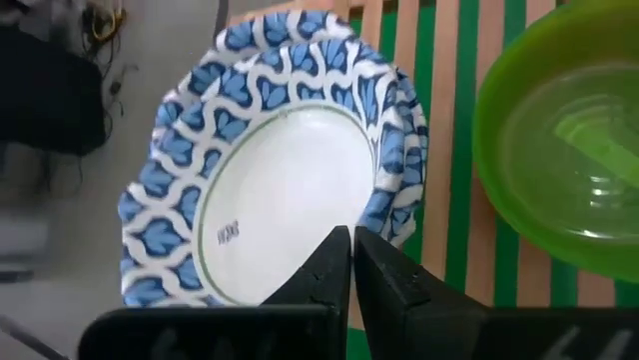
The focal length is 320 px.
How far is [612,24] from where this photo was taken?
0.144m

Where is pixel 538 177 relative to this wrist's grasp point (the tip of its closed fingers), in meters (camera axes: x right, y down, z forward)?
(0.105, -0.022, 0.062)

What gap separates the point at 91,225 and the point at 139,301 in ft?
7.164

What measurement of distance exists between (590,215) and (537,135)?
0.047 m

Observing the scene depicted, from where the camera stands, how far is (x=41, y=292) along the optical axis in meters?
2.032

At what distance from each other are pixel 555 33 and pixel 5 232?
10.716 feet

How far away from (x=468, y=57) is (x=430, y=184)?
0.087 m

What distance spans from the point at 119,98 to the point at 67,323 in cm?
137.0

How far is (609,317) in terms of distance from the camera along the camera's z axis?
35 mm

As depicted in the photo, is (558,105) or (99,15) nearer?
(558,105)

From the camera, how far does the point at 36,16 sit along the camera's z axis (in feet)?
8.206

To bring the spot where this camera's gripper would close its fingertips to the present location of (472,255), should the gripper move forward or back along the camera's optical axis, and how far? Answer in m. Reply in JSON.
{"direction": "forward", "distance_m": 0.082}

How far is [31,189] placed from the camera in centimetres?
226.4

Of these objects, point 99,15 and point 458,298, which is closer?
point 458,298

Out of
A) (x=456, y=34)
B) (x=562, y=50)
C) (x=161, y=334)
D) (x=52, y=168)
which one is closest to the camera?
(x=161, y=334)

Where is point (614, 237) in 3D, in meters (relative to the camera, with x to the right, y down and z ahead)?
(0.138, 0.026, 0.151)

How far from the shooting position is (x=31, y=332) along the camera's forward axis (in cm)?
200.8

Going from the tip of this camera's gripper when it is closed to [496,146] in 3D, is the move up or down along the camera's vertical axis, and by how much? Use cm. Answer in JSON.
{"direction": "up", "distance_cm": 3.9}

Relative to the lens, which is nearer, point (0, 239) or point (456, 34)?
point (456, 34)

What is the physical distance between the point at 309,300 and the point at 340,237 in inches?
1.41

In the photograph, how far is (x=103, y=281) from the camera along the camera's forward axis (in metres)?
1.790

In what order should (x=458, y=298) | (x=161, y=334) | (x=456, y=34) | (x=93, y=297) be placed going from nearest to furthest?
(x=161, y=334) → (x=458, y=298) → (x=456, y=34) → (x=93, y=297)

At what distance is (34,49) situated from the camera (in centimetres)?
177.1

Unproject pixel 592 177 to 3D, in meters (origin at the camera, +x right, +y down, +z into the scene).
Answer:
(0.138, -0.003, 0.163)

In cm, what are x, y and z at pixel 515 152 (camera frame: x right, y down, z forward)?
(10.5, -1.7, 17.4)

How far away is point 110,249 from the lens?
180.5cm

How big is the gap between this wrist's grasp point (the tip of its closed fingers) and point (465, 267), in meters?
0.117
